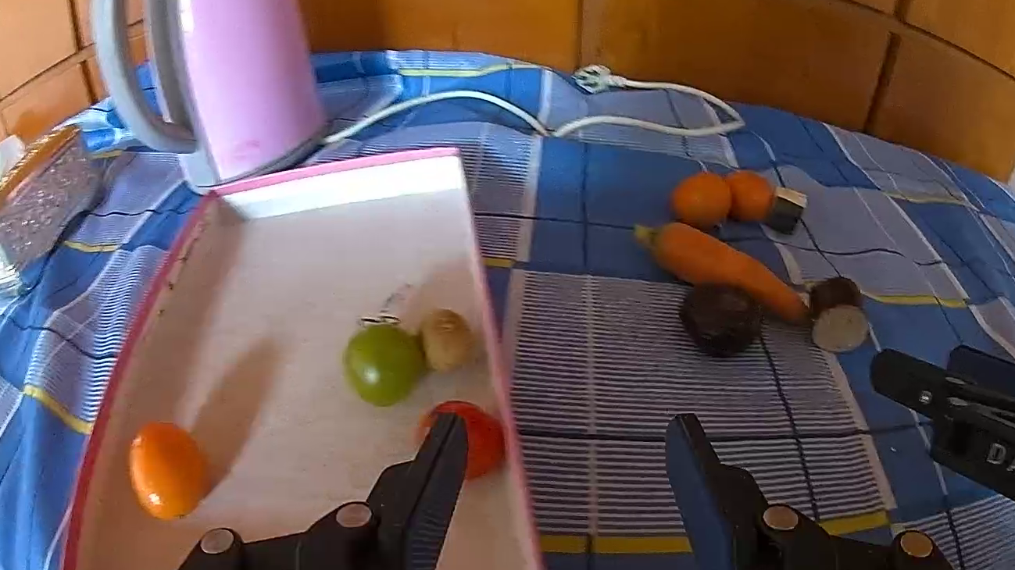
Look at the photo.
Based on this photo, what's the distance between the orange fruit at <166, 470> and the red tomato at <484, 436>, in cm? Looks like 12.5 cm.
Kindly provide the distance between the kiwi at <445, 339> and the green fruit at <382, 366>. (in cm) Roughly 2.9 cm.
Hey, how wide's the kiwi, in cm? Maybe 2.2 cm.
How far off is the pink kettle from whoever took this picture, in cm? That's 23.8 cm.
